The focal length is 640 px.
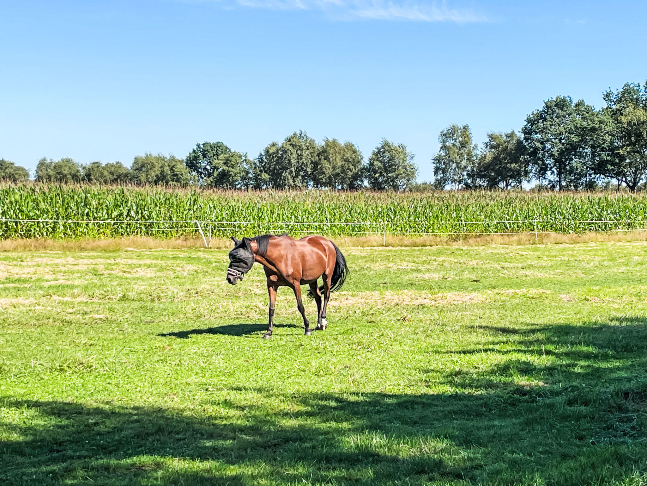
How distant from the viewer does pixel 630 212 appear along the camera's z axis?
48.4m

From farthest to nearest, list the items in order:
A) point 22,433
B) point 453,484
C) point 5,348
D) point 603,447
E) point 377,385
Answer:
point 5,348
point 377,385
point 22,433
point 603,447
point 453,484

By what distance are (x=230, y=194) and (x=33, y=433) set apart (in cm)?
3559

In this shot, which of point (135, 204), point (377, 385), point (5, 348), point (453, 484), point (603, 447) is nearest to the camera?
point (453, 484)

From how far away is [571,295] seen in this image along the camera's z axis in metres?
17.8

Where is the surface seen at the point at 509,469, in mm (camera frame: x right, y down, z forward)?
(1482, 1802, 5098)

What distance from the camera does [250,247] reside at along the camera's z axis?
39.4 ft

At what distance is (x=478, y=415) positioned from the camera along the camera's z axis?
24.0ft

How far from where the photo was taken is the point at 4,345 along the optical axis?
11930mm

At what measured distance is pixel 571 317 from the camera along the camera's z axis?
550 inches

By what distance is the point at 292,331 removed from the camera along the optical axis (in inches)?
524

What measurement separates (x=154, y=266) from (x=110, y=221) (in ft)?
36.6

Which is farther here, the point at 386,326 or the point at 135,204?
the point at 135,204

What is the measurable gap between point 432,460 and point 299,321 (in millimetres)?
9397

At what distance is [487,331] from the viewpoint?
12508 mm

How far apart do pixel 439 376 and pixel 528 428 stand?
8.51 feet

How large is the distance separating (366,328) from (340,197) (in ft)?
106

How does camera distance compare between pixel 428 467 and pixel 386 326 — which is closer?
pixel 428 467

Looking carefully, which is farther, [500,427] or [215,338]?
[215,338]

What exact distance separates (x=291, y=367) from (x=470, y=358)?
110 inches

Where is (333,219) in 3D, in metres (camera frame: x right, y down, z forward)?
(0.66, -1.55, 42.16)

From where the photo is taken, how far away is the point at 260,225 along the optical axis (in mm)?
38688

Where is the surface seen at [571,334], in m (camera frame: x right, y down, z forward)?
(4.57, 1.68, 11.78)
